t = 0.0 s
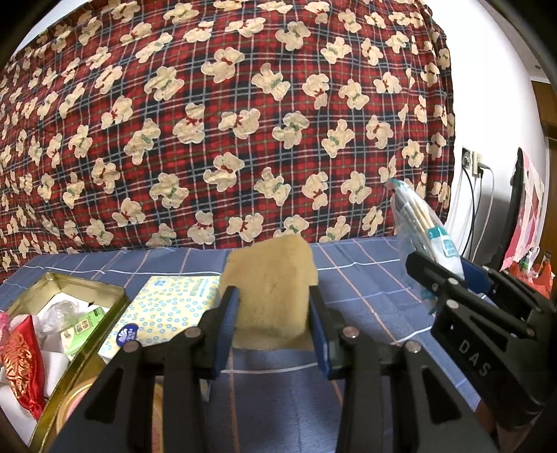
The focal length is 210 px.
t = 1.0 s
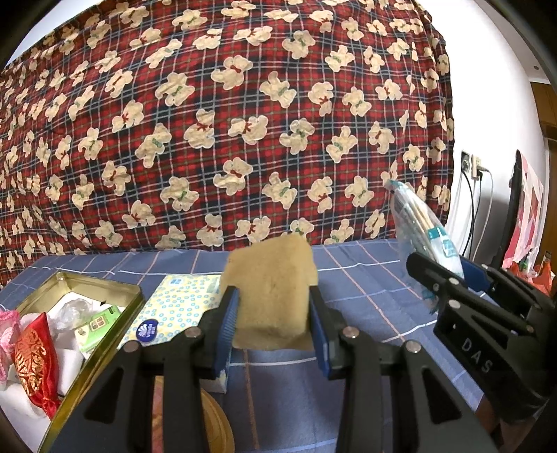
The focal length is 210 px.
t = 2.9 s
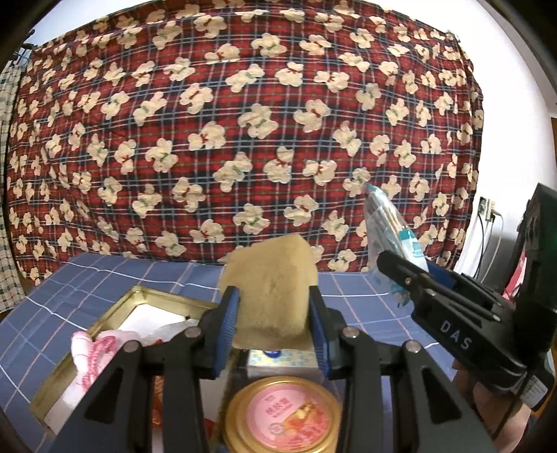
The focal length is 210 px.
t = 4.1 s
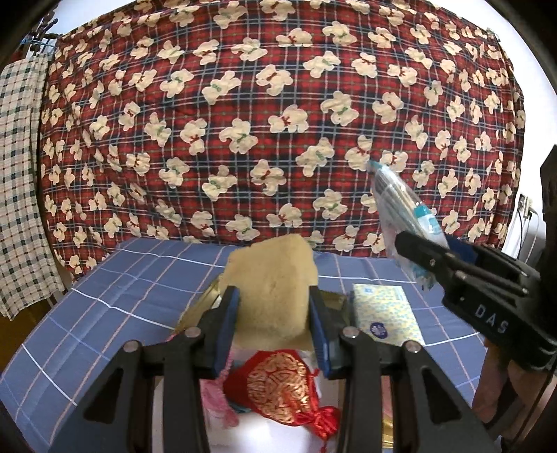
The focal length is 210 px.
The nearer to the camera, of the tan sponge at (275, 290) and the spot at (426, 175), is the tan sponge at (275, 290).
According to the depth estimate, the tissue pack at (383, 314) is 9.6in from the camera.
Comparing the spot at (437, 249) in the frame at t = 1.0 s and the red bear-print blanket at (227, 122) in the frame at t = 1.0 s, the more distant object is the red bear-print blanket at (227, 122) in the frame at t = 1.0 s.
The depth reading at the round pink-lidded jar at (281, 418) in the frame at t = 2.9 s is 5.4in.
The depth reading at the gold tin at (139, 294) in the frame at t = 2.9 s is 11.6in.
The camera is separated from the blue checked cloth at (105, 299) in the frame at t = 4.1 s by 11.2in.
